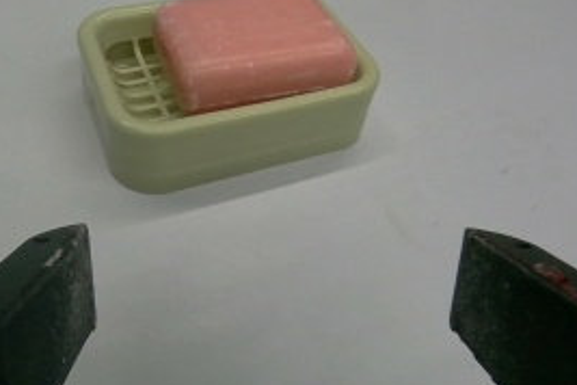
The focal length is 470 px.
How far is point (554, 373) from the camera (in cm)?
7.1
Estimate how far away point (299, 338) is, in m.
0.167
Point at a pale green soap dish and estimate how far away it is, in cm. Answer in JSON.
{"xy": [173, 152], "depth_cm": 18.1}
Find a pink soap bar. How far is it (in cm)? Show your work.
Location: (253, 46)
Edges: (164, 61), (338, 27)
Span in pixels = sqrt((338 - 164)^2 + (61 - 27)^2) = 177 px
True span: about 7.6 cm
Distance = focal length * true span / span in pixels = 470 * 7.6 / 177 = 20.2 cm
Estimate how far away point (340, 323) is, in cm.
17.2
